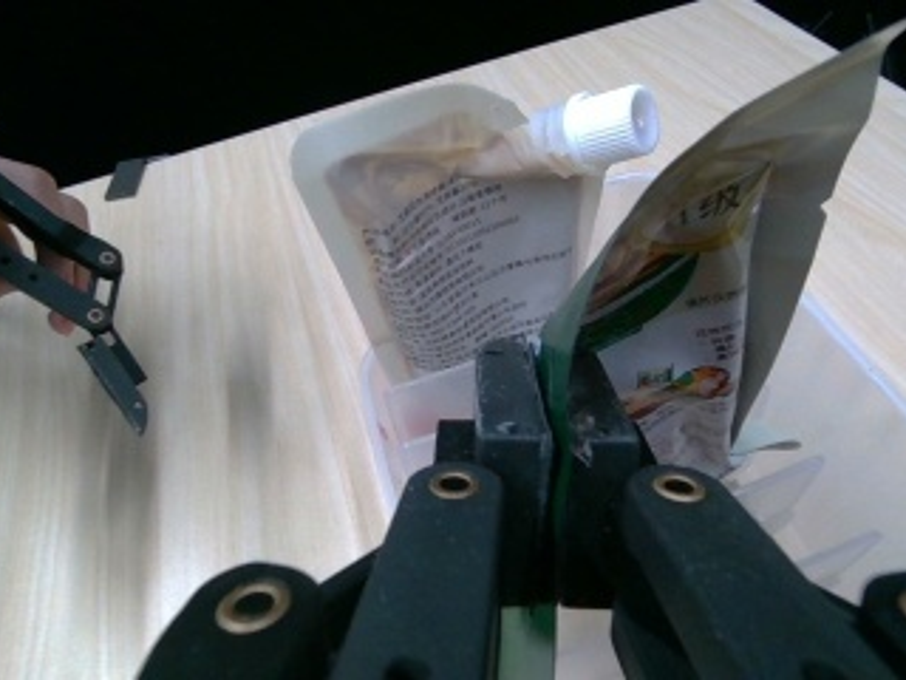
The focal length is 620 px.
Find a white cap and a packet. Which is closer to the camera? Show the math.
White cap: at (610, 120), depth ≈ 14.5 cm
Packet: at (451, 185), depth ≈ 16.5 cm
Comparison: 14.5 < 16.5
Closer to the camera: white cap
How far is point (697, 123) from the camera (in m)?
0.411
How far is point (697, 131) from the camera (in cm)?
40.6
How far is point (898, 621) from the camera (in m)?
0.051
